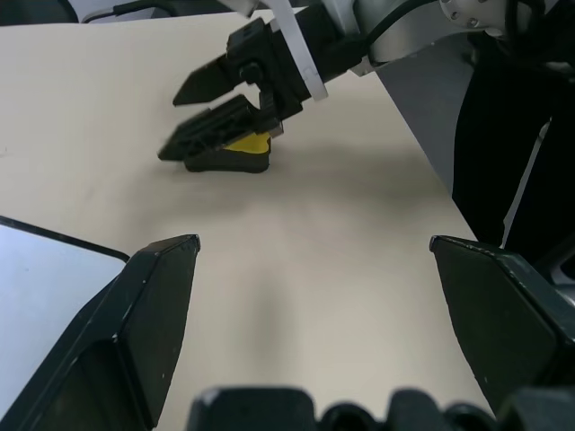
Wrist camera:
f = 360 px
The surface at (537, 28) sits 200 millimeters from the camera.
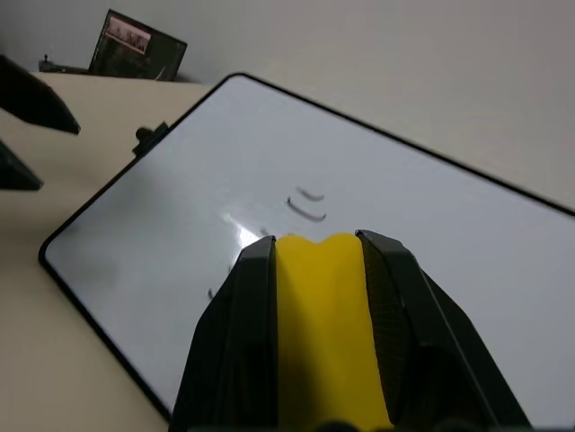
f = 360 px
The surface at (226, 328) sits 65 millimeters from the camera.
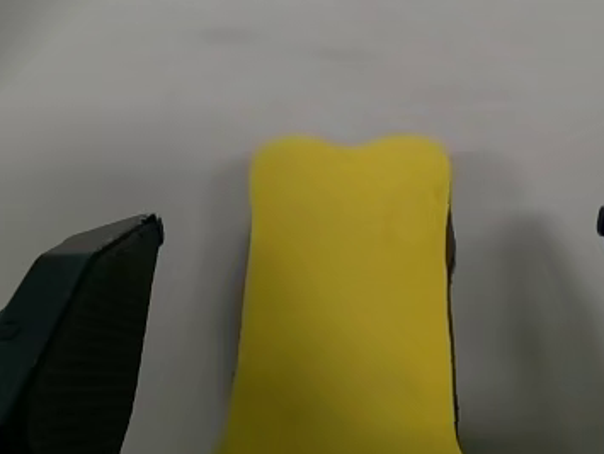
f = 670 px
The surface at (89, 422) sits 74 millimeters from the camera.
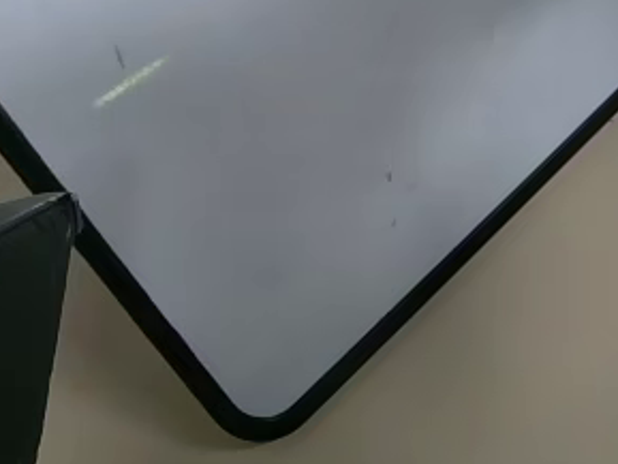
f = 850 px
The surface at (424, 362) sits 165 millimeters from the camera.
